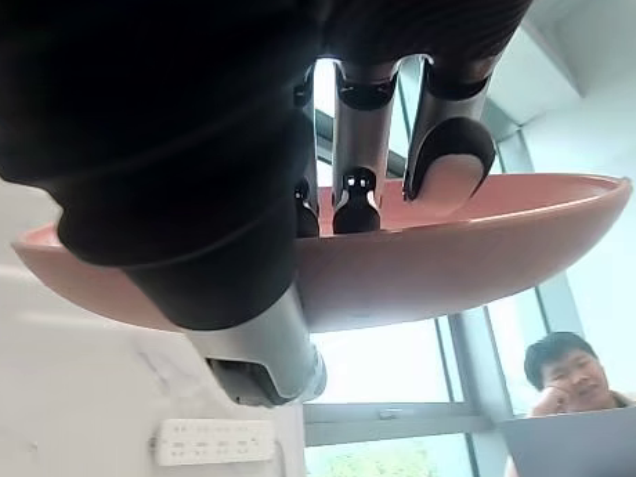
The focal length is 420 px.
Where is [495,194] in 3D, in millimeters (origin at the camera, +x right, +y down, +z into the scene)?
(84, -20, 207)

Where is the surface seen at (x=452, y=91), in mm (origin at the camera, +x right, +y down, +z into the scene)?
(35, -38, 116)

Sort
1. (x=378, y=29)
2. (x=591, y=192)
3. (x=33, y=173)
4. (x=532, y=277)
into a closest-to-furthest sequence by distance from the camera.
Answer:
1. (x=33, y=173)
2. (x=378, y=29)
3. (x=532, y=277)
4. (x=591, y=192)

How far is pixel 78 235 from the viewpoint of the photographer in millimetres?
58

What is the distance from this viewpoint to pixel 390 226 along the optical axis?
0.790 ft

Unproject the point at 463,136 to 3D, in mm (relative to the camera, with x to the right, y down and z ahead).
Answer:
(42, -29, 127)

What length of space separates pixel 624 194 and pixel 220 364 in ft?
0.390

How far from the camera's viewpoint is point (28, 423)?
0.482 meters

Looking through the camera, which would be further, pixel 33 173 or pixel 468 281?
pixel 468 281

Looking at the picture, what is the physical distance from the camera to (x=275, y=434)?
2.546 feet

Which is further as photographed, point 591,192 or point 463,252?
point 591,192

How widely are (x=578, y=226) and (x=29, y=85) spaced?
0.105 m

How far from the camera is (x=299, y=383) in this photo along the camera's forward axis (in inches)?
3.81

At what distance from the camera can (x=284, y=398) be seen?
0.329 feet

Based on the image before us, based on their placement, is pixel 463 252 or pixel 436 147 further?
pixel 436 147

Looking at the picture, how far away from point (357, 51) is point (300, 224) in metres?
0.046

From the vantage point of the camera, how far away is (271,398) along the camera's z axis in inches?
3.93

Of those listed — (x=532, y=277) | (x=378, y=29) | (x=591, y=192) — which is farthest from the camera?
(x=591, y=192)

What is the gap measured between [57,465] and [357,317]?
591 millimetres

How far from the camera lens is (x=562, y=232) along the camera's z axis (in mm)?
96

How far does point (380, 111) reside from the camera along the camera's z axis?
0.452 feet

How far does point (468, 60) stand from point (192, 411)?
69.8 cm

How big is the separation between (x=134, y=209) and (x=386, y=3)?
4.9 centimetres
